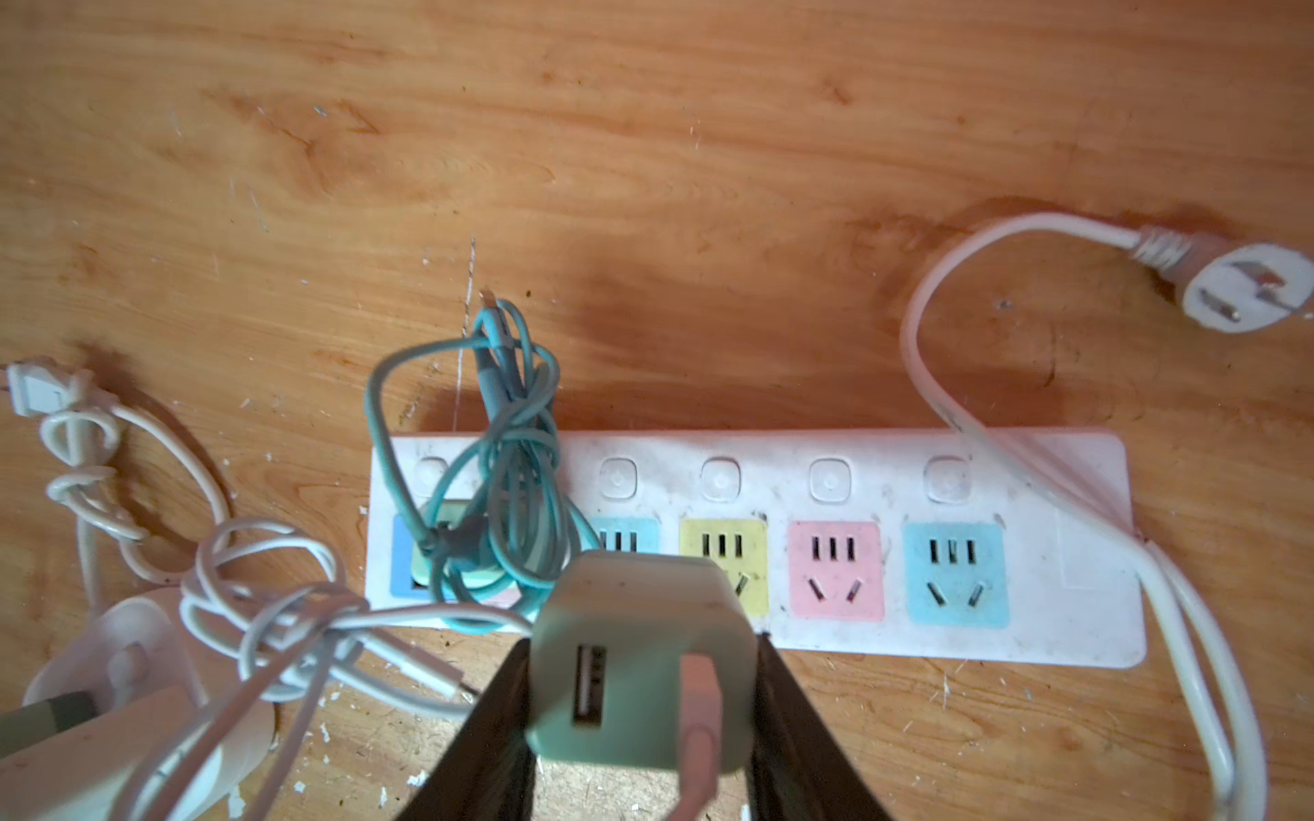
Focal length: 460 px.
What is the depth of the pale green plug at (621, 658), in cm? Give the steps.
Real size ≈ 3.9 cm
Endpoints: (530, 653), (756, 667)
Size in pixels = sqrt((756 - 530)^2 + (667 - 653)^2) = 226 px
Distance = focal length * real size / size in pixels = 460 * 3.9 / 226 = 7.9 cm
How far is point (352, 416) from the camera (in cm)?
24.6
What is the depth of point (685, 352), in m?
0.22
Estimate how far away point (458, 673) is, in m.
0.13
